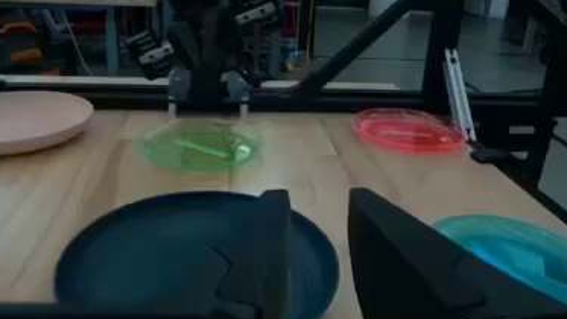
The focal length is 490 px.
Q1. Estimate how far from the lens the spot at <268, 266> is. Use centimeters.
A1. 7.1 cm

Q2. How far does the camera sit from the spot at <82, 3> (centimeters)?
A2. 260.8 cm

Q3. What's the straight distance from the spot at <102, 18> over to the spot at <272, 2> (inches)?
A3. 119.7 in

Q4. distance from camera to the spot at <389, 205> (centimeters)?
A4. 9.7 cm

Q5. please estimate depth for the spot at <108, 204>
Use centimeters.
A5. 48.5 cm

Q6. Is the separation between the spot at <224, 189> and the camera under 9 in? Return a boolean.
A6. false

